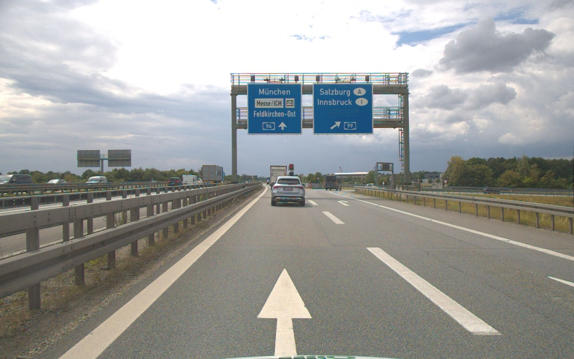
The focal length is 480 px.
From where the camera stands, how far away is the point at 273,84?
42360 millimetres

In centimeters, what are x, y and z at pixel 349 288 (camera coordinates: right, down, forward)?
(79, 146, 666)

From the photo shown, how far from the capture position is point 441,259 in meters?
9.12

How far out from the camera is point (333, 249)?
10351 mm

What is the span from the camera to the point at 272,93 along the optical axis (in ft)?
138

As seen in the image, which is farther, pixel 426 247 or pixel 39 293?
pixel 426 247

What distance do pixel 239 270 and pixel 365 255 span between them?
297 cm

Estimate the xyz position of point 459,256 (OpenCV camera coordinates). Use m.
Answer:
(3.32, 1.51, 9.58)

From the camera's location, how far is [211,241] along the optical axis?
11470 mm

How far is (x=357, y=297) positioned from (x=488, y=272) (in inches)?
117

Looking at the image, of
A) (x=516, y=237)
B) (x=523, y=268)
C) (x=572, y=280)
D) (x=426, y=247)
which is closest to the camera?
(x=572, y=280)

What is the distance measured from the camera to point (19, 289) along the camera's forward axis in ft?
15.1

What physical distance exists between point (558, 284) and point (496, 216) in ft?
50.7

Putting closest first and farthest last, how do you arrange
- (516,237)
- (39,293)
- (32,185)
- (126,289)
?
(39,293), (126,289), (516,237), (32,185)

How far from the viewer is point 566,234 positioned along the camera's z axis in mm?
14263

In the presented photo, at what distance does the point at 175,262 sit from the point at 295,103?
113 ft

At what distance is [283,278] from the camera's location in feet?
24.0

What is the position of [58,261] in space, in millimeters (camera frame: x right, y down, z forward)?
(-2667, 929, 5527)

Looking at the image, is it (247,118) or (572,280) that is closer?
(572,280)

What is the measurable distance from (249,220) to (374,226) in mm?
4670

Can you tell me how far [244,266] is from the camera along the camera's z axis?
826 centimetres

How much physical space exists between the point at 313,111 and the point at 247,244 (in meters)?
32.1

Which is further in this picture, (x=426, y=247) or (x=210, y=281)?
(x=426, y=247)
